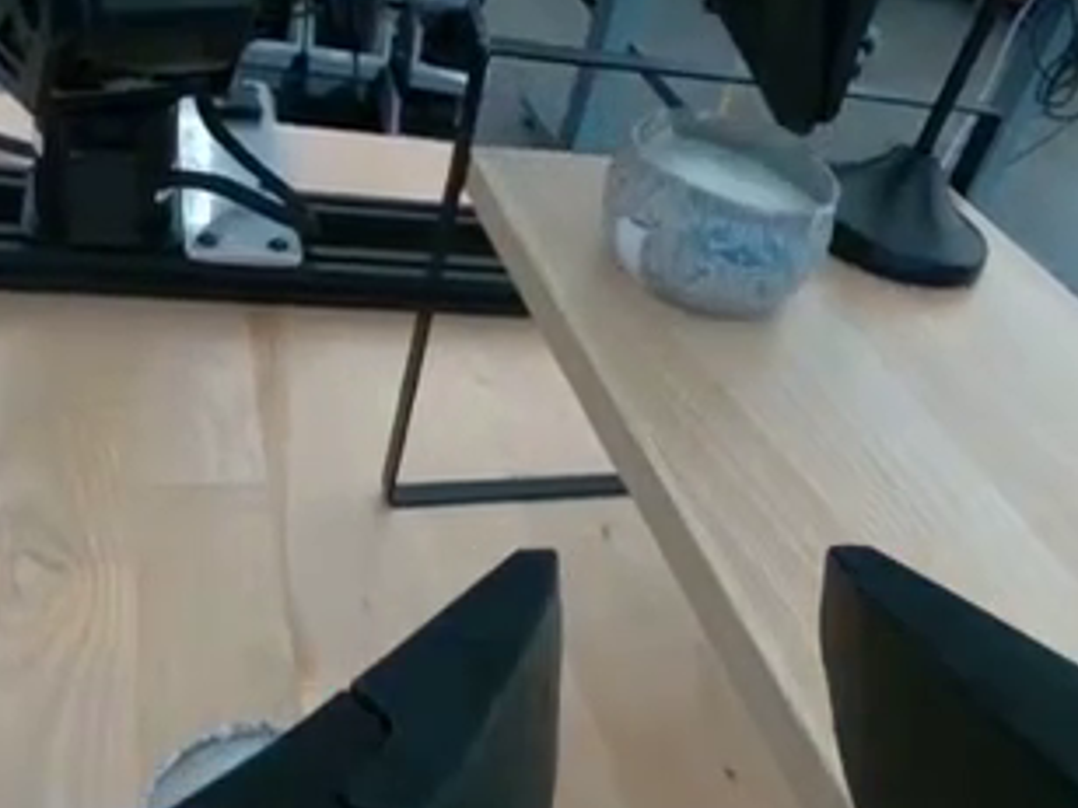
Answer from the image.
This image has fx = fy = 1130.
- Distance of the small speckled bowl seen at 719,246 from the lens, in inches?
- 11.2 in
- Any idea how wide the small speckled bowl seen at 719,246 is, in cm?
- 5.8 cm
